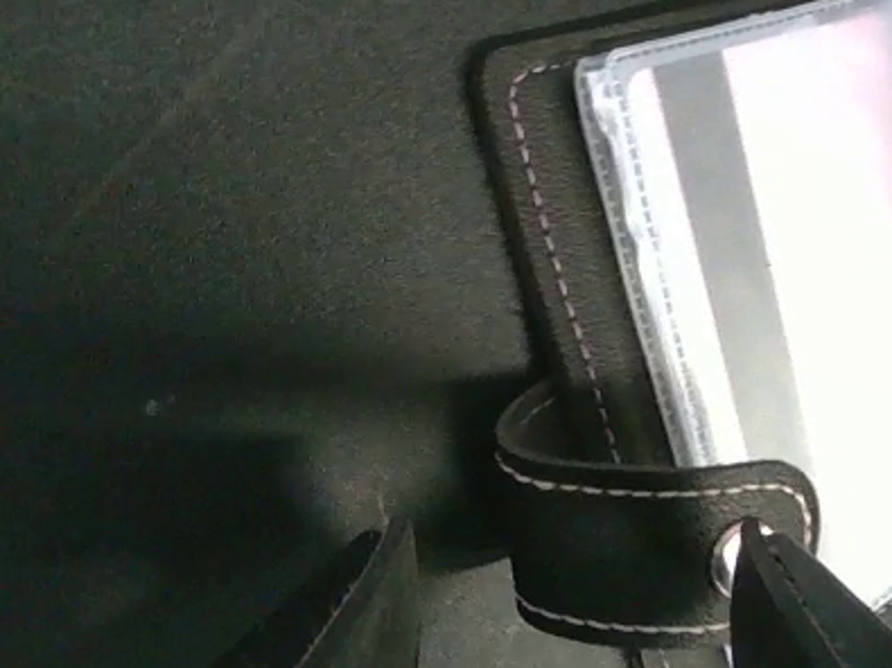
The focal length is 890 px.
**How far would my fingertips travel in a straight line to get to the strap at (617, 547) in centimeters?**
0.6 cm

